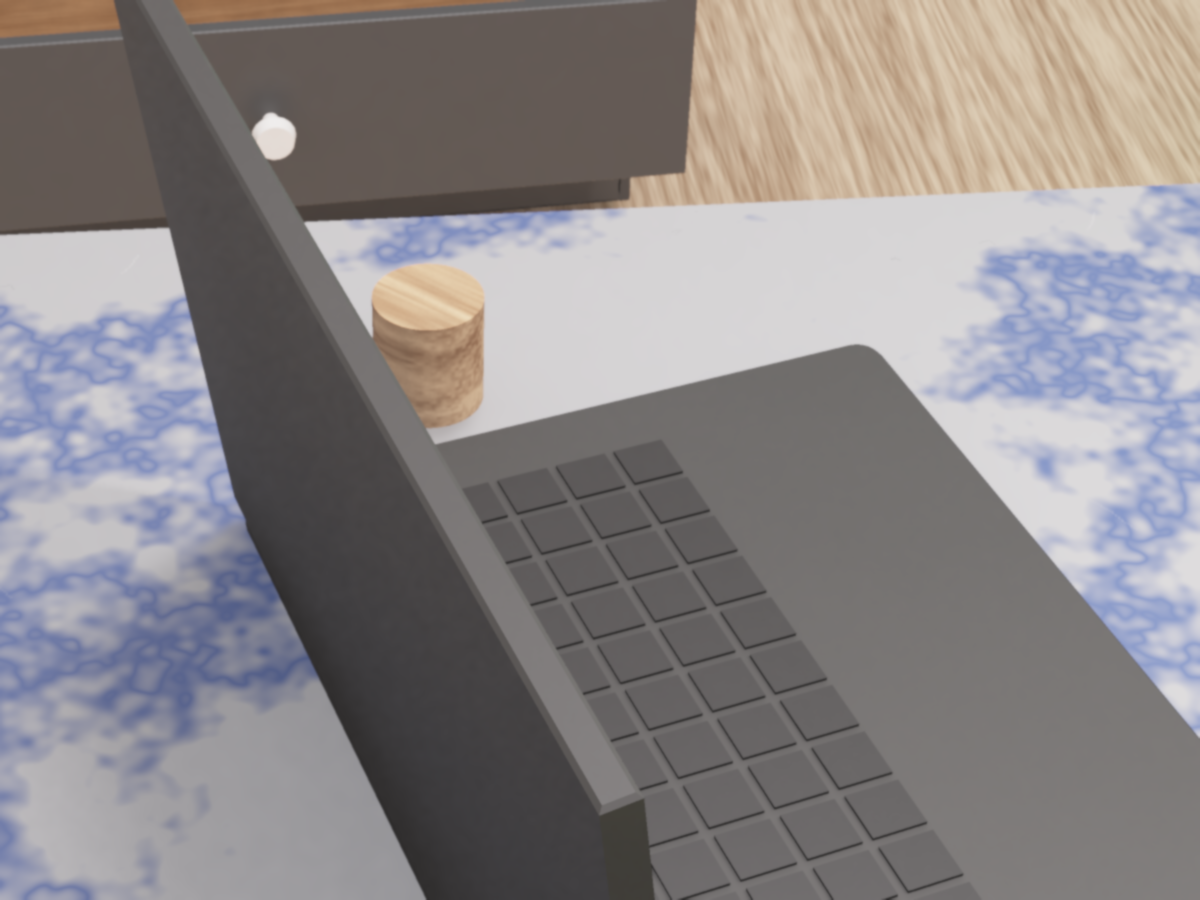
The nearer to the camera, of the spot at pixel (499, 607) and the cylinder at pixel (433, 339), is the spot at pixel (499, 607).
Measured from the camera, the spot at pixel (109, 274) is 86.2 centimeters away.
Judging by eye, the spot at pixel (858, 397) is 80.5 centimeters from the camera.
From the lens, the spot at pixel (929, 848) is about 65.9 centimeters away.
